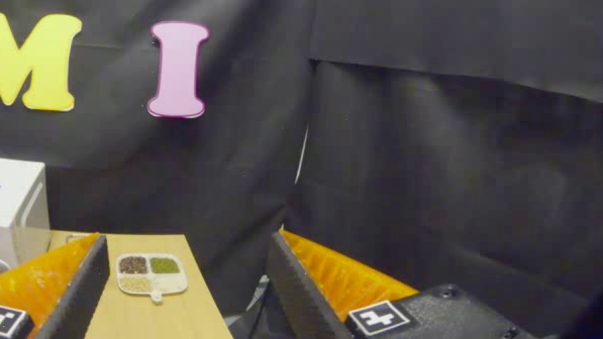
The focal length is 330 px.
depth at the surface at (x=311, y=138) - 112.4 cm.
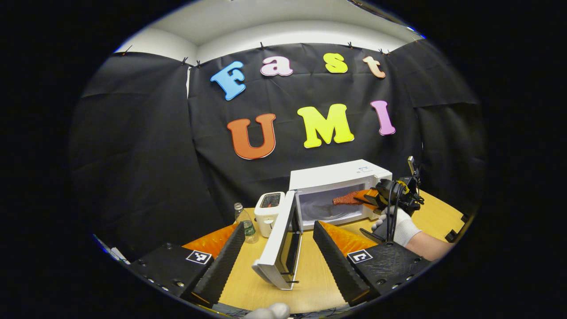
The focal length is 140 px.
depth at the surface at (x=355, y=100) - 80.7 cm.
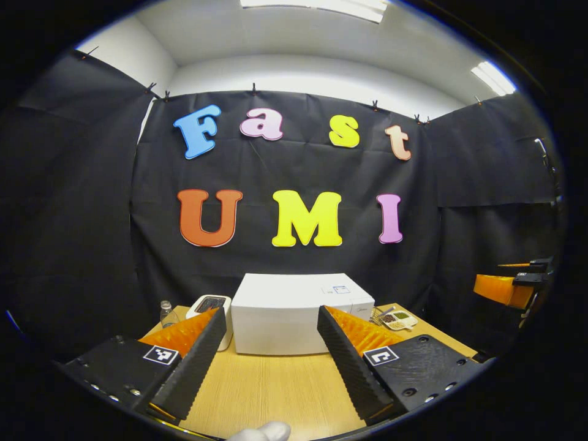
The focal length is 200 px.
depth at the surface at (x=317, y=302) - 46.7 cm.
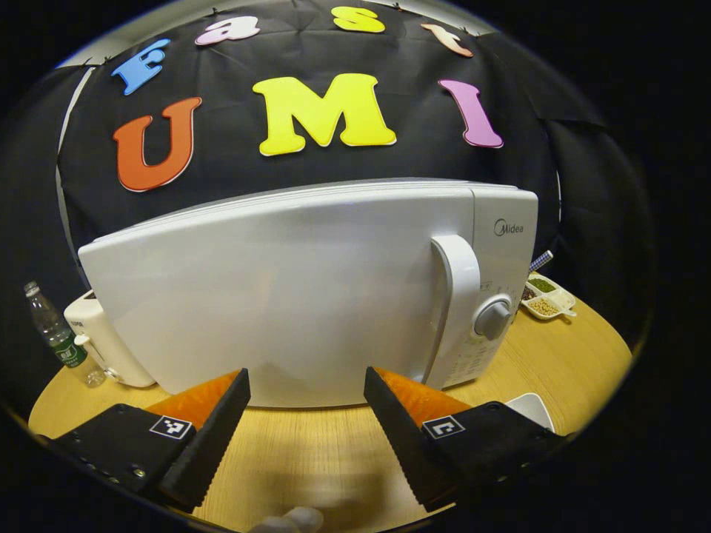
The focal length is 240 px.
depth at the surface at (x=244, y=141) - 45.9 cm.
